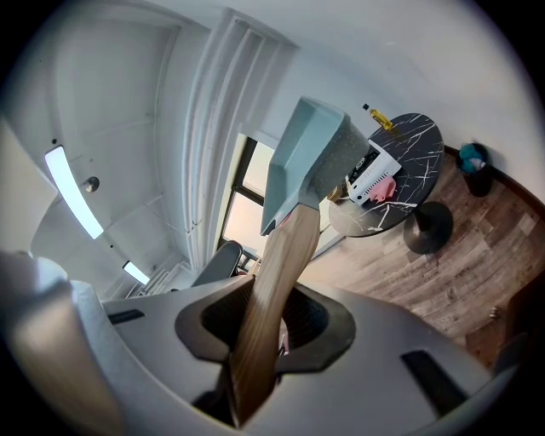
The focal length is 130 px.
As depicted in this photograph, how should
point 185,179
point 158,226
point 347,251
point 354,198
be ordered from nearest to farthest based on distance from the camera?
point 354,198 < point 185,179 < point 347,251 < point 158,226

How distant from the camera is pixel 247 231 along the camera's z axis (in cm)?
278.9

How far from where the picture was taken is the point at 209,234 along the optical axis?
2725 mm

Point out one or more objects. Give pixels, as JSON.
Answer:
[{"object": "handle", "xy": [270, 289]}, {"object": "pan", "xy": [306, 157]}]

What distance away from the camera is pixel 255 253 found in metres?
3.246

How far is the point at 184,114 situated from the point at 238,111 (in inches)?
29.64

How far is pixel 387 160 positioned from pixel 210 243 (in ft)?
10.928

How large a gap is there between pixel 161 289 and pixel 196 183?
151.89 inches

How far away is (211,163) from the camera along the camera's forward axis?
5.163ft

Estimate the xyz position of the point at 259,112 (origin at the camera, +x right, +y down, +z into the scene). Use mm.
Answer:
(-125, -1068, 1139)

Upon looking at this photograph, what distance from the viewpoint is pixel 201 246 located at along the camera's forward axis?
9.226 feet

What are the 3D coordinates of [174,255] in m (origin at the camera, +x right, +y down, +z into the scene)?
(-3.263, 1.364, 3.679)

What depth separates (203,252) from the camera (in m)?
3.258

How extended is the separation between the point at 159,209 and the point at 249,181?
2.347 meters

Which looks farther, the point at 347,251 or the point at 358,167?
the point at 347,251

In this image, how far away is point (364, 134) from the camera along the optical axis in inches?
37.39

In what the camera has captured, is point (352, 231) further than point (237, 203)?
No

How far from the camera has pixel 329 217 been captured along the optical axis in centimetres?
85.2
